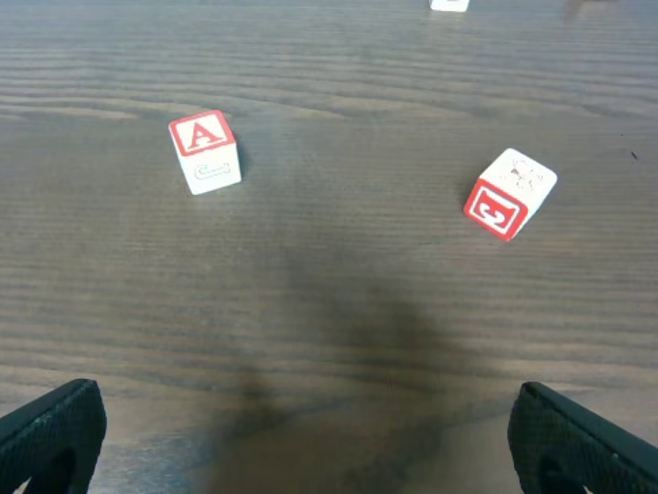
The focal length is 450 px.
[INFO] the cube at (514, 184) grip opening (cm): 3
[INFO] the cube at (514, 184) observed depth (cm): 22
